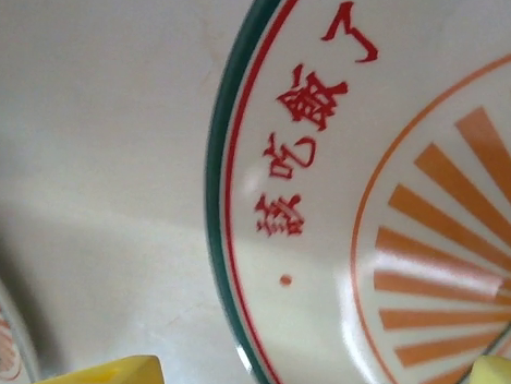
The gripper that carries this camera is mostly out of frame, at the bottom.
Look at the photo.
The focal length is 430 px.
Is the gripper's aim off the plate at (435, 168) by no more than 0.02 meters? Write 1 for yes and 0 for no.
0
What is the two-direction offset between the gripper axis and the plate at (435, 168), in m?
0.028 meters to the right and 0.039 meters up.
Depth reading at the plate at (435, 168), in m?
0.101 meters.
